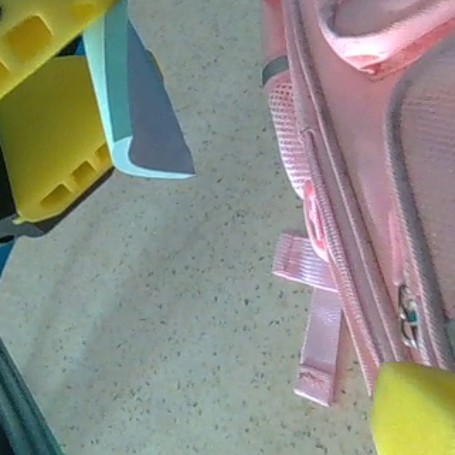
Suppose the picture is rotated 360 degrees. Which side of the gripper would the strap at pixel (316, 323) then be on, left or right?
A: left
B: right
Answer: B
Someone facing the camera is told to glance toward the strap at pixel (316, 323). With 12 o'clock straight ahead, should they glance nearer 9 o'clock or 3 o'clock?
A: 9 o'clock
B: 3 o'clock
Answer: A
